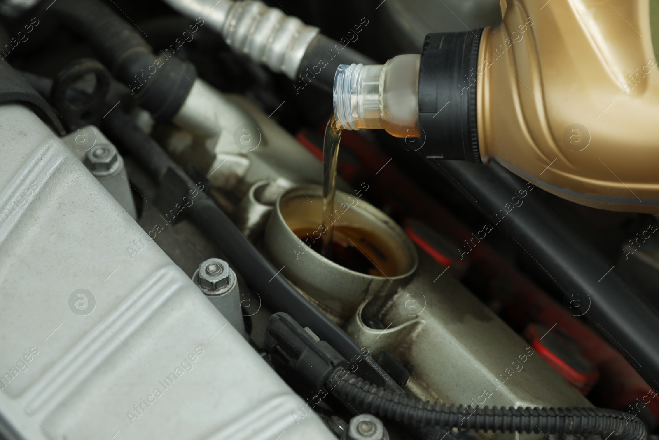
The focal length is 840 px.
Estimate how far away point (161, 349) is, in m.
0.309
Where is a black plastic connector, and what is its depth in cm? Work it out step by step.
Pixel: (449, 96)
Endpoints: (449, 158), (450, 33)
Size in pixels = sqrt((450 - 449)^2 + (158 - 33)^2) = 125 px
Physical size: about 4.7 cm
Distance from the camera = focal length * physical size / size in pixels = 840 * 4.7 / 125 = 31.6 cm
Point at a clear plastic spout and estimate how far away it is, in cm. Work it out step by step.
Pixel: (379, 96)
Endpoints: (333, 99), (418, 94)
Size in pixels = sqrt((418 - 333)^2 + (99 - 94)^2) = 85 px
Physical size: about 3.4 cm
Distance from the camera = focal length * physical size / size in pixels = 840 * 3.4 / 85 = 33.6 cm
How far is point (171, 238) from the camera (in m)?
0.407
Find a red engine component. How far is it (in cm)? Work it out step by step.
Pixel: (563, 356)
Endpoints: (529, 324), (594, 384)
Size in pixels = sqrt((594 - 529)^2 + (384 - 324)^2) = 88 px
Physical size: about 4.3 cm
Distance from the camera = focal length * physical size / size in pixels = 840 * 4.3 / 88 = 41.0 cm
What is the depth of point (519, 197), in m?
0.390
